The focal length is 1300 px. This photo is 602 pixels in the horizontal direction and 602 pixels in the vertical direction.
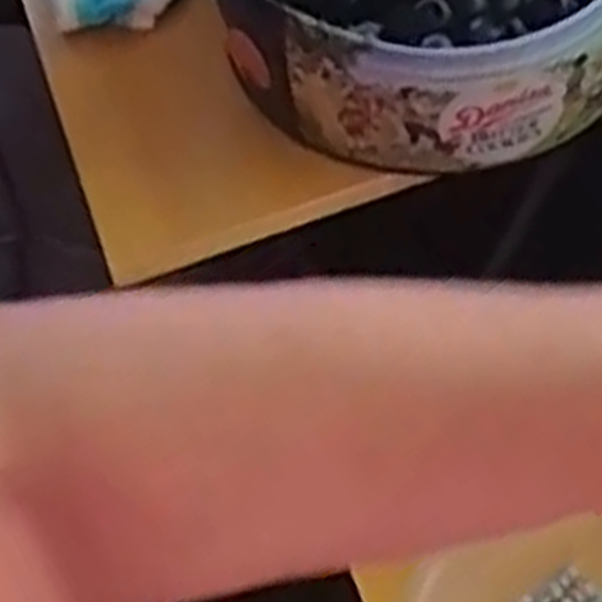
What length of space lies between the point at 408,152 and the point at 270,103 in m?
0.07

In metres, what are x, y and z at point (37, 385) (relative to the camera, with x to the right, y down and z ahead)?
(-0.059, 0.019, 0.303)

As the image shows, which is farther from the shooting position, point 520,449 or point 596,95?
point 596,95

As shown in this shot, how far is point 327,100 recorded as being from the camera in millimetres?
511

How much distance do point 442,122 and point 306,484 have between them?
0.781ft

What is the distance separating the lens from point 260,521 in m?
0.30

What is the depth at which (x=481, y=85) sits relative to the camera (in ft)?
1.58

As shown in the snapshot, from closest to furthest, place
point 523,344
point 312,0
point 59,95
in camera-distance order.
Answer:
1. point 523,344
2. point 312,0
3. point 59,95

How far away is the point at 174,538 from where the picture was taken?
0.978ft

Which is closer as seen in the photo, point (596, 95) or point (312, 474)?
point (312, 474)

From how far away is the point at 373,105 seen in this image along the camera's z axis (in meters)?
0.50

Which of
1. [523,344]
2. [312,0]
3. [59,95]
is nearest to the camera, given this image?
[523,344]

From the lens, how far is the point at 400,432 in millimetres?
287

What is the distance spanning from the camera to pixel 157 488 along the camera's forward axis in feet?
0.95

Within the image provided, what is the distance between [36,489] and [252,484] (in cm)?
4.6

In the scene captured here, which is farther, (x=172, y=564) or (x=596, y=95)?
(x=596, y=95)

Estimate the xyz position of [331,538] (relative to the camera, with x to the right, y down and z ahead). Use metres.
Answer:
(0.007, 0.056, 0.308)

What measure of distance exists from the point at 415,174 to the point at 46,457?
277 mm

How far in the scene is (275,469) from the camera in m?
0.29

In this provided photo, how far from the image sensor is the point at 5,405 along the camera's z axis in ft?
0.98

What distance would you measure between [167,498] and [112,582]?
0.098 ft

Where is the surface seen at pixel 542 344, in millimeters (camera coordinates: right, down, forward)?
(52, 10, 278)

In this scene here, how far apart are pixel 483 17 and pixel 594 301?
0.770 feet
